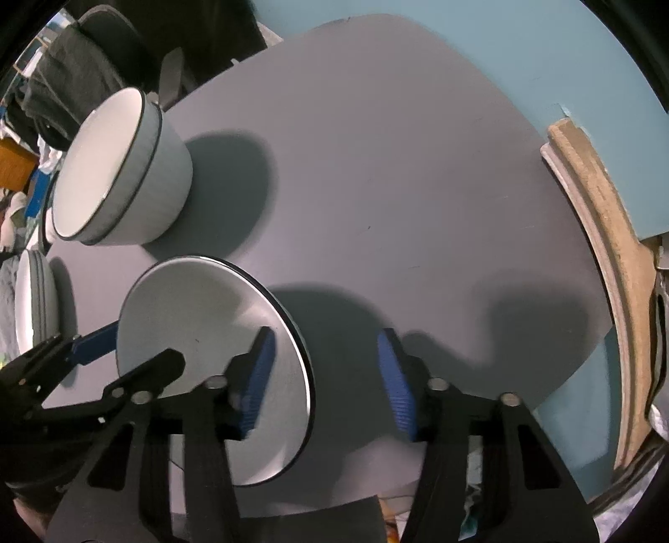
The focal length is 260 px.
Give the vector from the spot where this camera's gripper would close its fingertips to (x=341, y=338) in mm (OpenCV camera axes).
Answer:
(9, 1, 13)

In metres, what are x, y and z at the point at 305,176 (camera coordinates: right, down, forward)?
(-0.012, -0.062, 0.159)

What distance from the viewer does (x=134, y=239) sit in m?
0.14

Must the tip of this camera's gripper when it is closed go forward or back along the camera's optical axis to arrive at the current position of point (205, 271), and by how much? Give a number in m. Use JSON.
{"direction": "back", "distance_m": 0.021}

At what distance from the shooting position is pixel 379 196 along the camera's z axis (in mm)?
149

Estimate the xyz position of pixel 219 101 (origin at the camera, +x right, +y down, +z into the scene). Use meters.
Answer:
(-0.094, -0.154, 0.183)

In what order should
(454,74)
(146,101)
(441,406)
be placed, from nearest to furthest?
(441,406) < (146,101) < (454,74)

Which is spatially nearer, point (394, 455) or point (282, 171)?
point (394, 455)

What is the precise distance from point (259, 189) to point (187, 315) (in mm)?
93

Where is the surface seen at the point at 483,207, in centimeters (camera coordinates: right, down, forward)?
(10.1, -4.1, 13.8)

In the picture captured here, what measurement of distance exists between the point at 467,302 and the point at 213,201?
0.589ft

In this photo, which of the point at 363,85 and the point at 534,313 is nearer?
the point at 534,313

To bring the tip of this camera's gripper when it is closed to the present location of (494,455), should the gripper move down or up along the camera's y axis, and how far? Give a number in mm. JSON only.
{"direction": "down", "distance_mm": 19}

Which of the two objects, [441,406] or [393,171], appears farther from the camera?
[393,171]

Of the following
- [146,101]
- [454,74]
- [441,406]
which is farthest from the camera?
[454,74]

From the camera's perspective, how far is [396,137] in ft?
0.50

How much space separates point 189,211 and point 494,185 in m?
0.22

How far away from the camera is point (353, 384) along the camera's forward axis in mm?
138

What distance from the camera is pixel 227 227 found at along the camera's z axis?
0.16m

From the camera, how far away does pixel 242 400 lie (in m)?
0.07

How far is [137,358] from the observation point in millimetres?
110

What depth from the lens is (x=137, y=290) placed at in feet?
0.34

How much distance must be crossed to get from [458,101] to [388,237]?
131mm

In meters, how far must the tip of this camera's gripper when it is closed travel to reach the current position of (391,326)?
0.04

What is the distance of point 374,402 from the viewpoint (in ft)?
0.44

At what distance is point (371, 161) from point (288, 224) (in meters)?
0.07

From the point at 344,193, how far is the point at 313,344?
0.302ft
